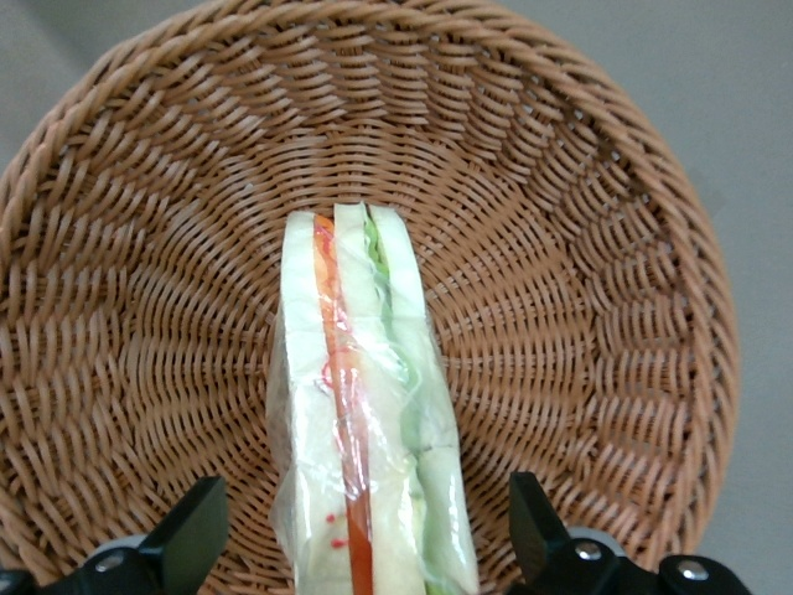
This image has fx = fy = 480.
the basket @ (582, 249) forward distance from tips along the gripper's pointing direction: 6.2 centimetres
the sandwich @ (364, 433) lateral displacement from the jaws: 0.2 centimetres to the right
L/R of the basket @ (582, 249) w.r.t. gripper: right
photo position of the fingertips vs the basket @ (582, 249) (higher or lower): lower
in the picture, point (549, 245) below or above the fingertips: above
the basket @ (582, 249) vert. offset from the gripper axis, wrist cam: 6.8 centimetres up
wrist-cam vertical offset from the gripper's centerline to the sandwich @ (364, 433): 2.3 centimetres up
